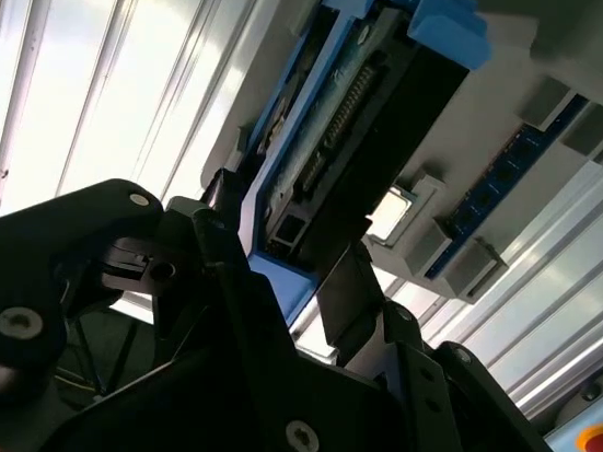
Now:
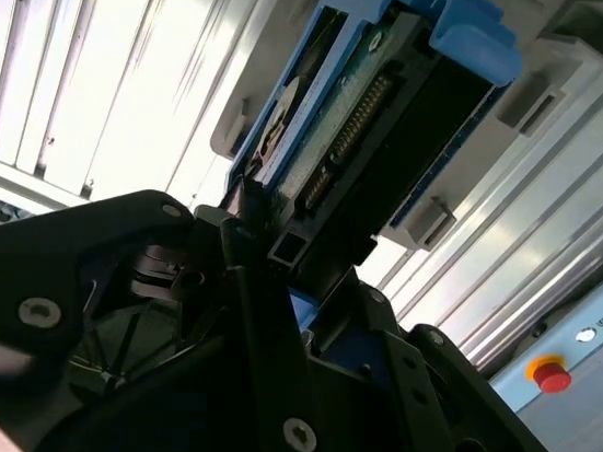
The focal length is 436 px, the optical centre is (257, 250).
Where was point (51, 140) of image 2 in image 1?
[5, 173]
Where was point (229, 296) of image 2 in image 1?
on the gripper
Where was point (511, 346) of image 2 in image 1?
[554, 404]
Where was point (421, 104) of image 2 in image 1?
moved
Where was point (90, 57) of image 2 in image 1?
[46, 73]
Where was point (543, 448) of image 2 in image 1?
on the gripper
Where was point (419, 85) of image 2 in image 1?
moved
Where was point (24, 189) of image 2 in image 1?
out of view
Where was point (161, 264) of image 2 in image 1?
moved
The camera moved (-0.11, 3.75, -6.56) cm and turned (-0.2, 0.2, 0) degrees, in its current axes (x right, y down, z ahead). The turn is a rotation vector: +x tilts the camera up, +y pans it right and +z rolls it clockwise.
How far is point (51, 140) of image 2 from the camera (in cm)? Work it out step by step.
Match in image 1: (5, 173)
Lens distortion: small
Corrected for the turn = (5, 173) rotated by (0.2, -0.2, 0) degrees = (3, 171)
Shift in x = 3 − 51 = -48 px
Pixels from centre = 3 − 257 = -254 px
Depth = (focal length × move right − pixels from centre × move ahead) ÷ shift = (436 × (-0.11) − (-254) × (-6.56)) ÷ (-48) = (-47.96 − 1666.24) ÷ (-48) = -1714.2 ÷ (-48) = 35.7 cm
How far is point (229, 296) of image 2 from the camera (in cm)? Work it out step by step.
Match in image 1: it moves with the camera, so can't triangulate
Estimated depth ≈ 9.3 cm
